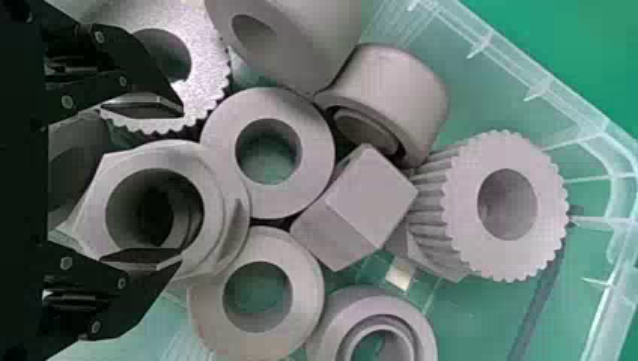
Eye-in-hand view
> Please check if the faceted block located at column 376, row 193's width goes beyond 3.3 centimetres. Yes or no?
yes
> From this vantage point, how far off is the toothed cylinder located at column 548, row 203? Round it. Write numbers in words.
twenty-three centimetres
> Sanity check: how long is the faceted block located at column 376, row 193 really? Round it. Write numbers in words.
eight centimetres
